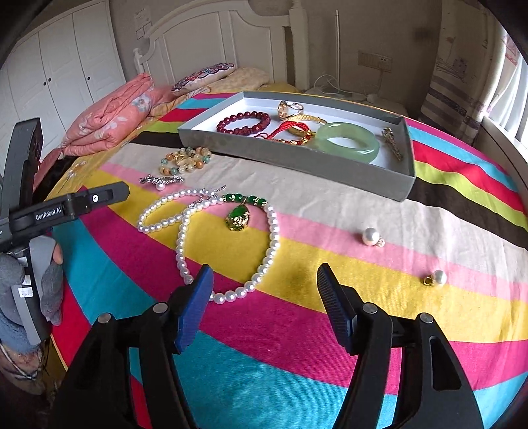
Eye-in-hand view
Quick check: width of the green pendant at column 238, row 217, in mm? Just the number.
22
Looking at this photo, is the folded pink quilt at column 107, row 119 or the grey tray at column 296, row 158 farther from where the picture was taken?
folded pink quilt
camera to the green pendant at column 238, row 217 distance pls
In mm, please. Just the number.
162
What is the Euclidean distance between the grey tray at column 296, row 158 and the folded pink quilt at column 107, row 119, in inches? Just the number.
41.9
